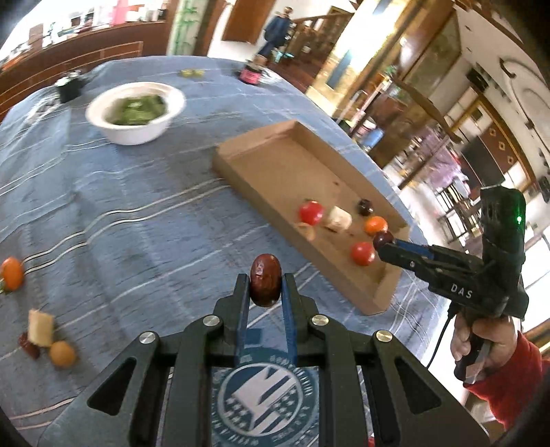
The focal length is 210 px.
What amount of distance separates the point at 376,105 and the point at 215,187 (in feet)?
3.266

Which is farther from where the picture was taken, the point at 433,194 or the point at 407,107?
the point at 433,194

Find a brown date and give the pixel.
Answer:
[265,284]

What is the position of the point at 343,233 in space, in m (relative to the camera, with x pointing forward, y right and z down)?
(0.303, 0.118, 0.012)

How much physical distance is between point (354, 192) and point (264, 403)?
0.368 metres

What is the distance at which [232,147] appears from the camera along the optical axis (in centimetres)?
28.1

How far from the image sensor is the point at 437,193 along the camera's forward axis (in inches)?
108.53

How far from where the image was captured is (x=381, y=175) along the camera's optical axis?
450mm

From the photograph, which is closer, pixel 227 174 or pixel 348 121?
pixel 227 174

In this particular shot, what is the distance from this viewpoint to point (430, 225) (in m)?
2.162

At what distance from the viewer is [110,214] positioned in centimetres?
19.1

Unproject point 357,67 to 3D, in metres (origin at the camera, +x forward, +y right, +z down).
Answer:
(1.480, 0.900, -1.522)

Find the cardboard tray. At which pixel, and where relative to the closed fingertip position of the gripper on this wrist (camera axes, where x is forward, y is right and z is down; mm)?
[375,303], offset (86, 133, 58)

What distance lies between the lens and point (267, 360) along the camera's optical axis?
0.181 metres

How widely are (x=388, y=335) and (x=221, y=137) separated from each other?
0.342 metres

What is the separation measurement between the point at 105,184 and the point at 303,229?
253 millimetres

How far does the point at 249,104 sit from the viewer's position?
417mm

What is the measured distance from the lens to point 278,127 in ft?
1.136

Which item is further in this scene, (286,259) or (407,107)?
(407,107)
